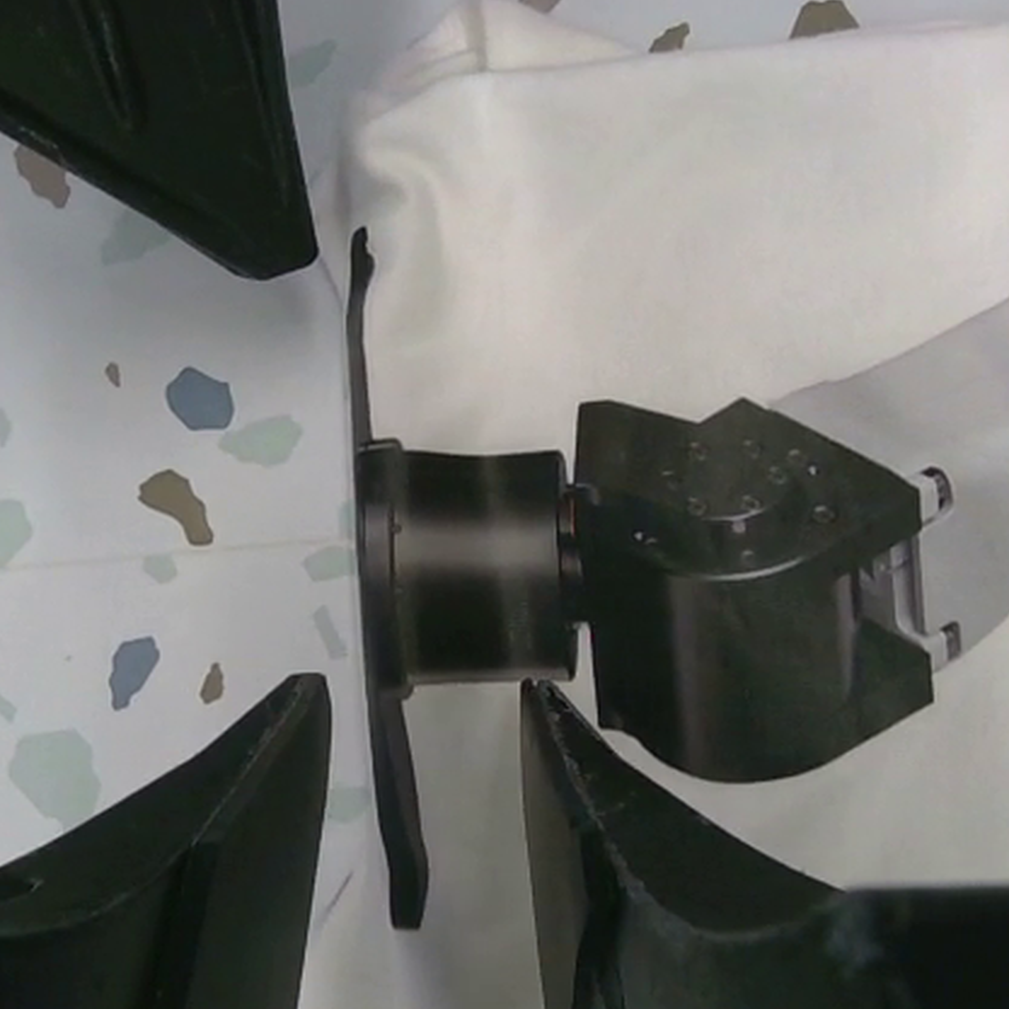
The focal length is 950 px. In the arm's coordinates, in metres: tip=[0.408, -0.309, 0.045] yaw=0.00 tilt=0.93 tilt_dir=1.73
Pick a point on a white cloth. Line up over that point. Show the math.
White cloth: at (678, 233)
Where the gripper would land: (423, 700)
Gap right in the picture ~ 0.041 m
Gap up in the picture ~ 0.082 m
Picture right, in the arm's axes = (cos(yaw), sin(yaw)) = (cos(0.00), sin(0.00)) = (1.000, 0.000)
Picture up, in the arm's axes = (-sin(yaw), cos(yaw)) = (0.000, 1.000)
Move = gap right * picture right + gap up * picture up = 0.041 * (1.000, 0.000) + 0.082 * (0.000, 1.000) = (0.041, 0.082) m
New position = tip + move = (0.408, -0.309) + (0.041, 0.082) = (0.449, -0.227) m
Length of the move = sqrt(0.041**2 + 0.082**2) = 0.092 m
Lined up already (within 0.02 m)? 0.092 >= 0.02, so no
